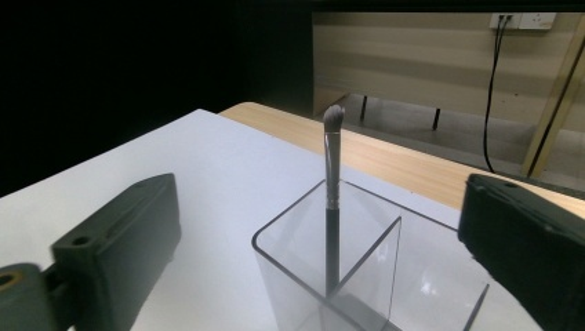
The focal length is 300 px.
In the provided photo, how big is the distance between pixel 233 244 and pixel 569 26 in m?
1.232

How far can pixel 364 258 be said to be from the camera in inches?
4.86

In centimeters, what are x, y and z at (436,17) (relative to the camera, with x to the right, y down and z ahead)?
(55.5, -56.6, 114.3)

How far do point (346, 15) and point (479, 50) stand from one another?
58.5 centimetres

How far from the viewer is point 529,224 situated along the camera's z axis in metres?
0.066

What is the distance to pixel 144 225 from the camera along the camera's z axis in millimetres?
71

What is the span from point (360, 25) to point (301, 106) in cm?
47.2

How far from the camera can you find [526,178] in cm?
121.9

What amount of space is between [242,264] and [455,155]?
1.445m

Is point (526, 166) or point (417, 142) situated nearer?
point (526, 166)

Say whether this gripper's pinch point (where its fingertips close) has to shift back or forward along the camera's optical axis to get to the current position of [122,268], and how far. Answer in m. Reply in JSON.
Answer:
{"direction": "back", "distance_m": 0.050}

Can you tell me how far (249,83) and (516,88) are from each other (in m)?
0.974

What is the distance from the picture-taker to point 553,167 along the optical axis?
1.254 metres

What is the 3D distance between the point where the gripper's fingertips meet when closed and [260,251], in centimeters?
4.2

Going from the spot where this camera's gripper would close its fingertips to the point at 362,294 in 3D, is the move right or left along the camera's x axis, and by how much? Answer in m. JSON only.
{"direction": "right", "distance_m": 0.022}

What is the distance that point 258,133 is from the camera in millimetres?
431

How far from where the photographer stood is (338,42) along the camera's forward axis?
1476 mm

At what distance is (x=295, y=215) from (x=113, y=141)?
0.731 m

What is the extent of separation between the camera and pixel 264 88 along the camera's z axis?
1.101 metres

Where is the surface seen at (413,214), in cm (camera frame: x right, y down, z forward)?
(5.5, 2.3, 13.5)

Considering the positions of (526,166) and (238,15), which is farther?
(526,166)

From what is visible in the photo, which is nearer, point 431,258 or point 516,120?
point 431,258

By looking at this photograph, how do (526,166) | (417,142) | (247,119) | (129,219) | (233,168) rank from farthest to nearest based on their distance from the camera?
1. (417,142)
2. (526,166)
3. (247,119)
4. (233,168)
5. (129,219)

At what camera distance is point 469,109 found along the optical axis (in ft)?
4.029

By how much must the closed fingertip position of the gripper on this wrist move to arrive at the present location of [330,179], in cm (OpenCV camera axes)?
(1.1, 0.1, 4.1)

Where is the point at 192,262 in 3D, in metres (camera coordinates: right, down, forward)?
(-0.085, 0.084, 0.254)

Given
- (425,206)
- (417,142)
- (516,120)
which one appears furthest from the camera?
(417,142)
